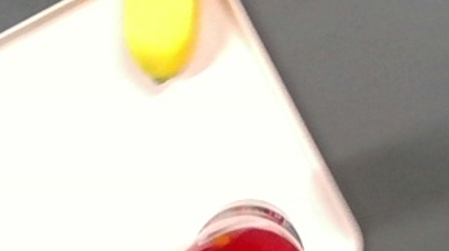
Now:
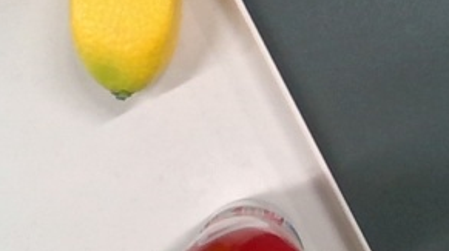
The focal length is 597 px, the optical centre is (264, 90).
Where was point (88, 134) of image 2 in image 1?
[135, 110]
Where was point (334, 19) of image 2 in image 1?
[315, 26]
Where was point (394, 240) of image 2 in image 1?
[359, 191]
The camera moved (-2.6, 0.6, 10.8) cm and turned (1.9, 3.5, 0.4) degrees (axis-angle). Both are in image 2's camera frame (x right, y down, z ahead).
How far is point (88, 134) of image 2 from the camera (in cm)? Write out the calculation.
Match in image 1: (135, 110)
Lens distortion: small
Without the rotation = (135, 110) rotated by (-1.9, -3.5, -0.4) degrees = (96, 131)
Parallax in x = 96 − 88 = 8 px, too small to triangulate
Depth ≈ 29.2 cm
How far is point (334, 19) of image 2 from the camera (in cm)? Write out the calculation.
Match in image 1: (315, 26)
Lens distortion: small
Without the rotation = (315, 26) rotated by (-1.9, -3.5, -0.4) degrees = (278, 46)
Parallax in x = 278 − 334 = -56 px
Pixels from centre = 278 − 264 = 14 px
Depth = (focal length × move right − pixels from centre × move ahead) ÷ parallax = (597 × (-2.6) − 14 × 10.8) ÷ (-56) = (-1552.2 − 151.2) ÷ (-56) = -1703.4 ÷ (-56) = 30.4 cm
